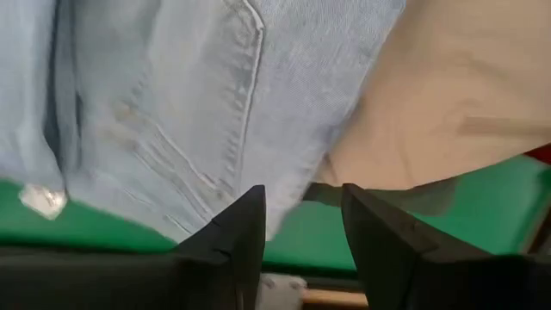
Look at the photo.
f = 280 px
From where the picture was taken, the point at column 65, row 145 is about 10 inches away.
From where the picture was taken, the point at column 271, row 252 is about 13 inches away.
Of the point at column 461, row 237 and the point at column 17, row 153, the one in front from the camera's view is the point at column 17, row 153.
